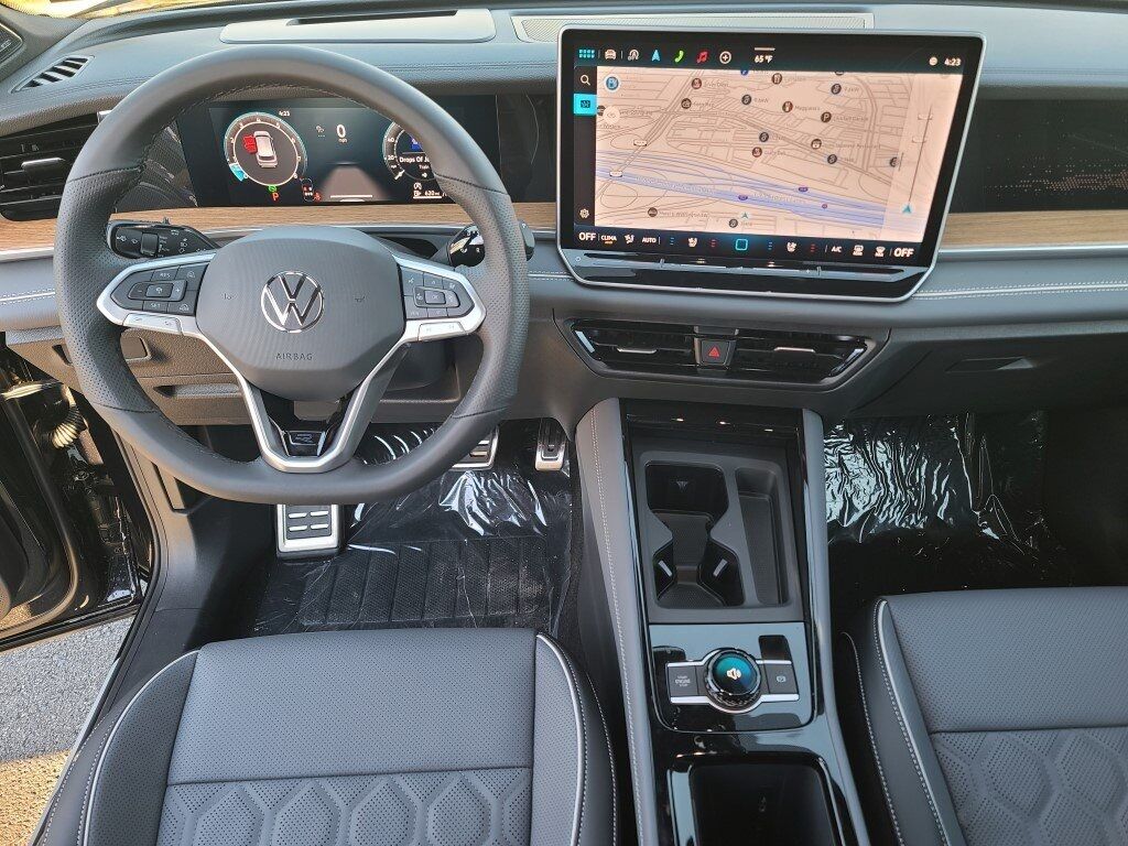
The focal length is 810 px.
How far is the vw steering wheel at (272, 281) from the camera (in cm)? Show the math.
Opposite edges: (53, 275), (529, 275)
Actual size ≈ 38.3 cm
Size in pixels = 529 − 53 = 476 px
Depth = focal length × actual size / size in pixels = 810 × 38.3 / 476 = 65.2 cm
